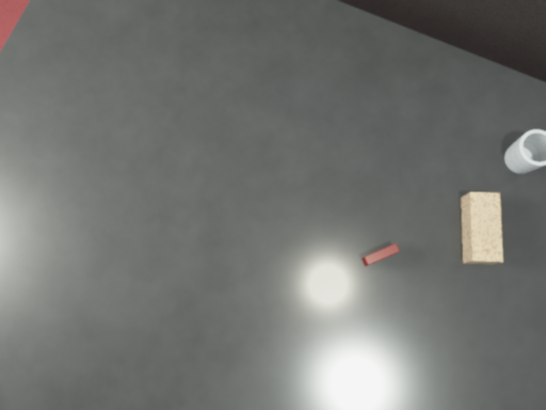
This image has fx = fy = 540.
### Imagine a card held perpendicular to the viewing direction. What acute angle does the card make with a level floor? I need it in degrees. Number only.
11

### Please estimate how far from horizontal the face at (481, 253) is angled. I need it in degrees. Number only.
0

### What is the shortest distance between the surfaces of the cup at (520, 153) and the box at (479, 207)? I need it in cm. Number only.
5.5

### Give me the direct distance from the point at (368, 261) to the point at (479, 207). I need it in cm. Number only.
17.9

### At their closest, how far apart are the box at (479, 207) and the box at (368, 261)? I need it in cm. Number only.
10.1

